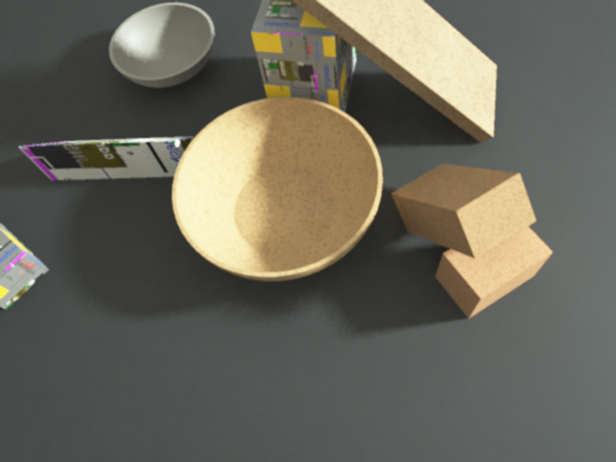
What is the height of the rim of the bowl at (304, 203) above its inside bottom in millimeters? 43
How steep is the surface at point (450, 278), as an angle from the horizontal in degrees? 90
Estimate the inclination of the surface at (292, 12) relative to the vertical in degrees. 90
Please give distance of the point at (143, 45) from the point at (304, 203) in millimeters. 241
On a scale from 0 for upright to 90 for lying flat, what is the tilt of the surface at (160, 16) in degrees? 24
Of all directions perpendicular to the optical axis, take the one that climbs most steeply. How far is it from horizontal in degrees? 28
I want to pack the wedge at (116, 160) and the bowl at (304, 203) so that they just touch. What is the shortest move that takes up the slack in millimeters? 12
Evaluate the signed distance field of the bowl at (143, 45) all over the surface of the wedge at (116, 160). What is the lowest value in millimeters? 47
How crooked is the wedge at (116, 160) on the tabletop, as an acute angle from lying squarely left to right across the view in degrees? 2
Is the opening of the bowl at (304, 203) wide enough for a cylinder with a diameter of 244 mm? No.
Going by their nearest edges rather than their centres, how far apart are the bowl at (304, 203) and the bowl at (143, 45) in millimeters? 78
